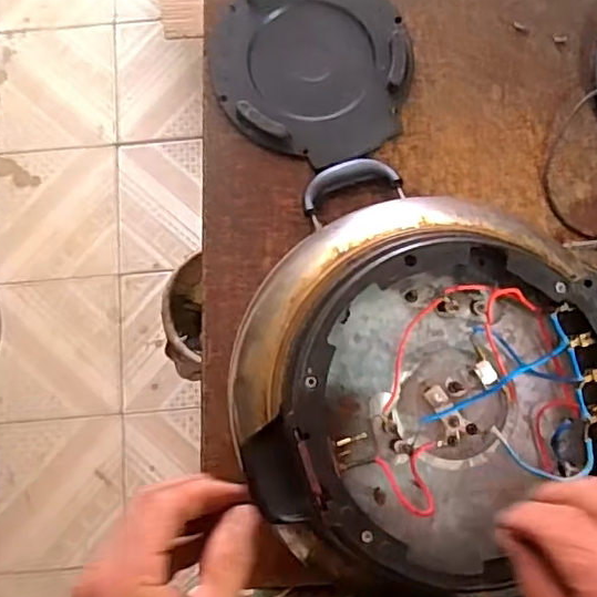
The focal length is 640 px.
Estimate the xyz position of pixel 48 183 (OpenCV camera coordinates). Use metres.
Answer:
(-0.553, -0.258, 1.475)

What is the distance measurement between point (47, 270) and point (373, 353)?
3.853ft

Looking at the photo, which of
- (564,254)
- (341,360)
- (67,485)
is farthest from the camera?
(67,485)

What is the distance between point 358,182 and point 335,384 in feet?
0.767

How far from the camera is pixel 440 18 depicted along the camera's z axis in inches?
23.59

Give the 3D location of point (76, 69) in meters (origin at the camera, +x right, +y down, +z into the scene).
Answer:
(-0.506, -0.529, 1.507)

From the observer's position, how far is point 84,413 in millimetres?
1387

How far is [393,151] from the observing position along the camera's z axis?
587mm

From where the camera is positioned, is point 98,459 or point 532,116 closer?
point 532,116

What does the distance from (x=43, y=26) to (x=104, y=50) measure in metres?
0.166

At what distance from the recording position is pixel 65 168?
1477mm

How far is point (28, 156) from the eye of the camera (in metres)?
1.480

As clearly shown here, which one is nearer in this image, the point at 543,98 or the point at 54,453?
the point at 543,98

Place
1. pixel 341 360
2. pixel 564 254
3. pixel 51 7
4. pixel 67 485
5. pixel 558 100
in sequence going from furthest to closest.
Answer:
pixel 51 7 > pixel 67 485 > pixel 558 100 > pixel 564 254 > pixel 341 360

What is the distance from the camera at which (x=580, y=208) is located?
57.0 centimetres

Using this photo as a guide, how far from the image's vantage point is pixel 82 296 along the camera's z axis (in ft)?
4.643

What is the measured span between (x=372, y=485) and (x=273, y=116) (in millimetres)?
345

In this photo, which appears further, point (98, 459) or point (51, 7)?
point (51, 7)

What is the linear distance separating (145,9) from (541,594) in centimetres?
156.1

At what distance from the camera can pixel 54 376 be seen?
140.6cm

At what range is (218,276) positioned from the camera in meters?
0.584

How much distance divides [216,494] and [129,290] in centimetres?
111.0

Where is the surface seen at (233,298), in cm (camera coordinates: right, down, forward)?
(-5.7, 0.0, 58.0)
